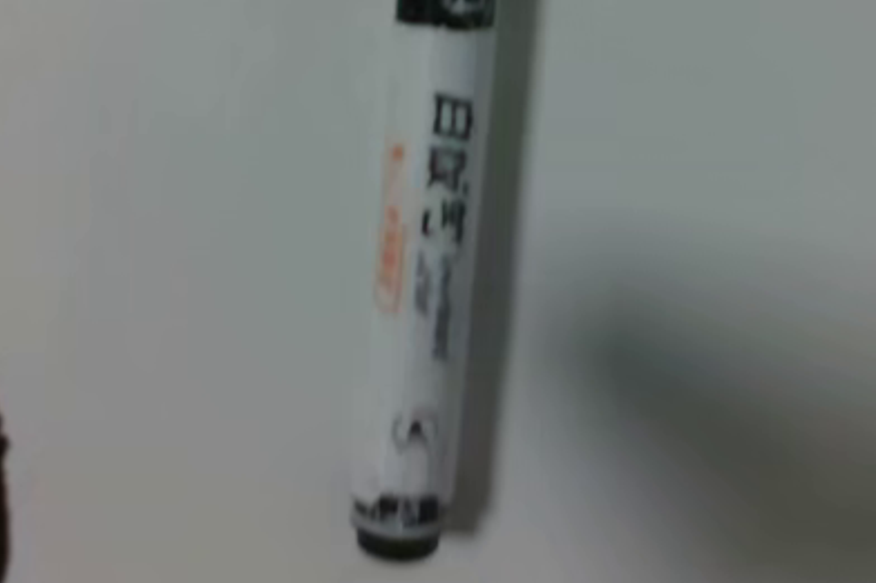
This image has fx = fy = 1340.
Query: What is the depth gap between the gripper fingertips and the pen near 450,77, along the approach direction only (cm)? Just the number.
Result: 7.5
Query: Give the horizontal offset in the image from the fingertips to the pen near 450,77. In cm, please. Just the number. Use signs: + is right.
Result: -0.7
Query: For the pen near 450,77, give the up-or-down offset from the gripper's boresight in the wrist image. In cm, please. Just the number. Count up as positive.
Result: 0.7
